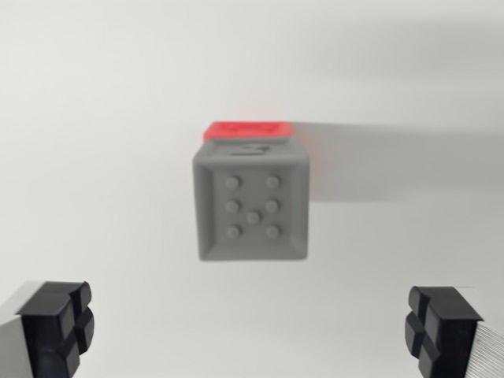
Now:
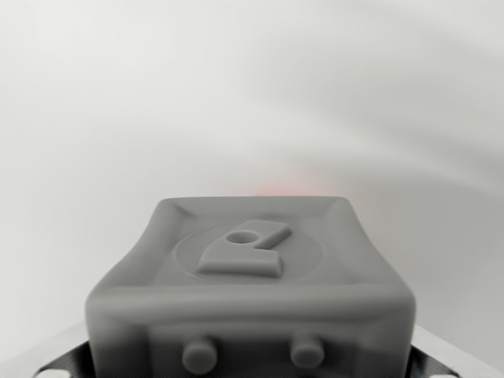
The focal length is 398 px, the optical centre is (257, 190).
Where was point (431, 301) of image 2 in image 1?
[396, 164]
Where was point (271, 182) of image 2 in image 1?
[221, 105]
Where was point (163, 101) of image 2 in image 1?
[111, 67]
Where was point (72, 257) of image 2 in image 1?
[89, 222]
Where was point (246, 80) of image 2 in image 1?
[169, 25]
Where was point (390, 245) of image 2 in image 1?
[342, 126]
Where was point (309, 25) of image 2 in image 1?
out of view
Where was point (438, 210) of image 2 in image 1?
[370, 81]
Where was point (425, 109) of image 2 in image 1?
out of view
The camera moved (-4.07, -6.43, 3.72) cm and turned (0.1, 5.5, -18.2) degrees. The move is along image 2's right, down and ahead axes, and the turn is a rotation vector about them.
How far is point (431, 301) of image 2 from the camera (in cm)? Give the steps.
In image 1: (396, 164)
Lens distortion: small
With the camera's turn undone = (396, 164) rotated by (-0.1, -5.5, 18.2) degrees = (356, 203)
Shift in y = 203 − 301 = -98 px
Pixels from centre = 203 − 190 = 13 px
Depth = (focal length × move down − pixels from centre × move ahead) ÷ shift = (398 × (-6.43) − 13 × 3.72) ÷ (-98) = (-2559.14 − 48.36) ÷ (-98) = -2607.5 ÷ (-98) = 26.6 cm
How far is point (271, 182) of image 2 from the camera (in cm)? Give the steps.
In image 1: (221, 105)
Lens distortion: small
With the camera's turn undone = (221, 105) rotated by (-0.1, -5.5, 18.2) degrees = (211, 92)
Shift in y = 92 − 182 = -90 px
Pixels from centre = 92 − 190 = -98 px
Depth = (focal length × move down − pixels from centre × move ahead) ÷ shift = (398 × (-6.43) − (-98) × 3.72) ÷ (-90) = (-2559.14 − (-364.56)) ÷ (-90) = -2194.58 ÷ (-90) = 24.4 cm
